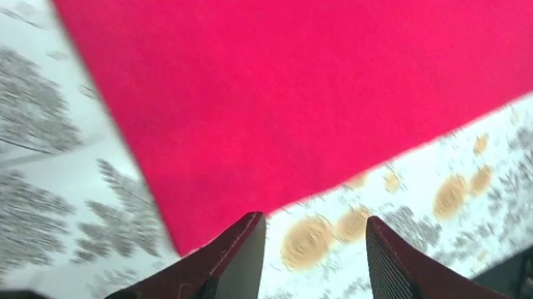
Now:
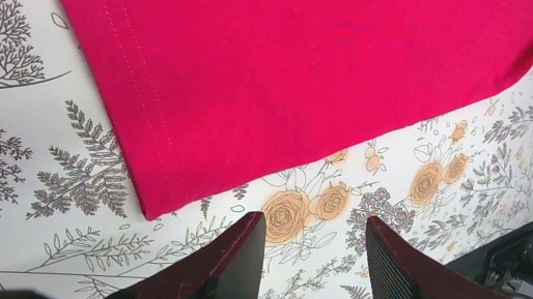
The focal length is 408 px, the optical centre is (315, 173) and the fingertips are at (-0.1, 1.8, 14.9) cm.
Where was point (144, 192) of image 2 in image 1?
[174, 232]
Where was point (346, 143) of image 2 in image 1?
[364, 165]
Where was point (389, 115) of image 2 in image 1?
[405, 135]
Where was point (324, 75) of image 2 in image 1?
[337, 106]
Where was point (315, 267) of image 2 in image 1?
[342, 287]
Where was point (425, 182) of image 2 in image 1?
[449, 196]
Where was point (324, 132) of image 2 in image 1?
[341, 161]
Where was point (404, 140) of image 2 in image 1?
[424, 159]
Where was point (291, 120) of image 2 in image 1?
[308, 153]
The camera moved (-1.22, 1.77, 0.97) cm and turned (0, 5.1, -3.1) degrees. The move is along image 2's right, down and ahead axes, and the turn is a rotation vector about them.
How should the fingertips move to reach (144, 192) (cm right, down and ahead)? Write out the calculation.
Match in image 1: (174, 232)
Lens distortion: small
Corrected for the turn = (174, 232) rotated by (0, -5.1, 3.1) degrees = (129, 225)
Disparity in y = 225 - 192 = 33 px
Pixels from centre = 225 - 173 = 52 px
Depth = (focal length · move down - pixels from centre · move ahead) / disparity = (408 · 1.77 - 52 · 0.97) / 33 = (722.16 - 50.44) / 33 = 671.72 / 33 = 20.4 cm
Right of the camera = (x - centre x) · depth / focal length = (144 - 315) · 20.4 / 408 = -8.5 cm
Down from the camera = (y - centre y) · depth / focal length = (192 - 173) · 20.4 / 408 = 0.9 cm
Offset = (right, down, depth) - fingertips = (-8.5, 0.9, 20.4) - (-0.1, 1.8, 14.9) = (-8.4, -0.9, 5.5) cm
Would the fingertips close on that exact spot? no
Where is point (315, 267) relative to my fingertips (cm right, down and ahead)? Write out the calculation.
Match in image 1: (342, 287)
Lens distortion: small
Corrected for the turn = (342, 287) rotated by (0, -5.1, 3.1) degrees = (299, 287)
Disparity in y = 287 - 267 = 20 px
Pixels from centre = 287 - 173 = 114 px
Depth = (focal length · move down - pixels from centre · move ahead) / disparity = (408 · 1.77 - 114 · 0.97) / 20 = (722.16 - 110.58) / 20 = 611.58 / 20 = 30.6 cm
Right of the camera = (x - centre x) · depth / focal length = (315 - 315) · 30.6 / 408 = 0.0 cm
Down from the camera = (y - centre y) · depth / focal length = (267 - 173) · 30.6 / 408 = 7.0 cm
Offset = (right, down, depth) - fingertips = (0.0, 7.0, 30.6) - (-0.1, 1.8, 14.9) = (0.1, 5.2, 15.7) cm
Would the fingertips close on that exact spot? no
